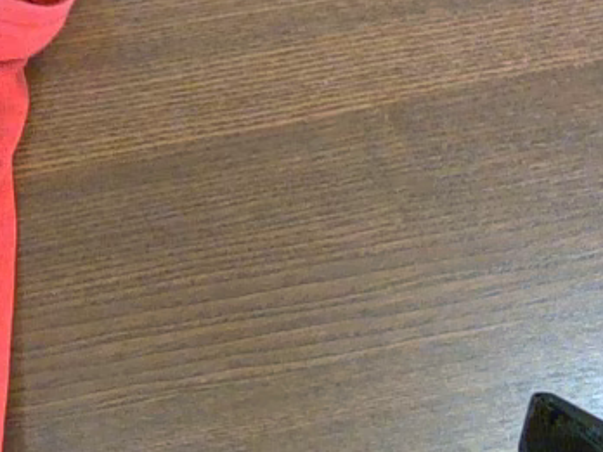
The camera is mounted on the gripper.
how far away is the spot at (389, 2) from the camera in this shot
Reply in plain English.

About 253 millimeters.

Find the distance between the spot at (583, 165) and the camera. Reply in plain English.

Somewhere near 258 millimeters.

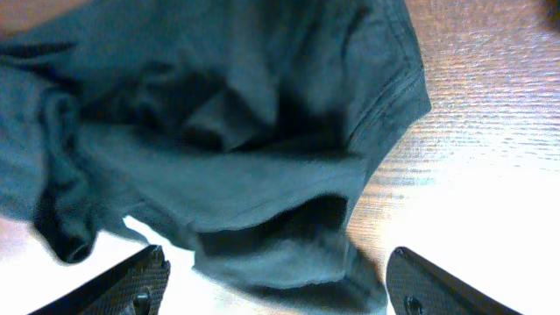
how far away is the spot at (506, 25) from the camera in this shot
Reply in plain English.

About 139 millimeters.

Find the distance between the spot at (333, 36) and the camera. Reply in plain English.

Somewhere near 159 millimeters.

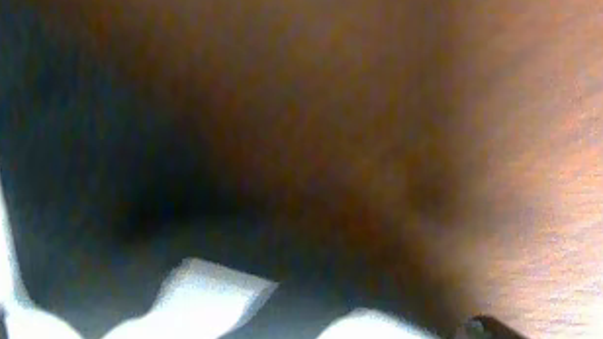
how far away is the spot at (400, 275) from the camera in this shot
Reply in plain English.

About 122 millimeters.

Find the distance between the spot at (474, 118) and the camera. Reply in plain English.

Somewhere near 114 millimeters.

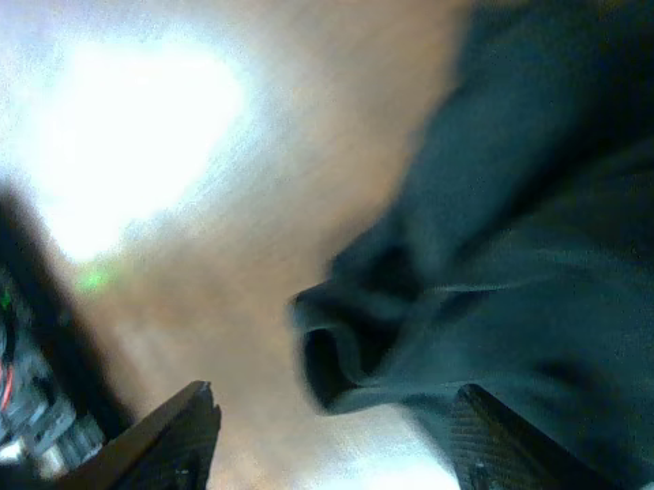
how far away is the spot at (293, 245) from the camera in this shot
Reply in plain English.

About 230 millimeters.

Find the distance between the spot at (397, 438) and the camera. Reply in plain English.

Somewhere near 220 millimeters.

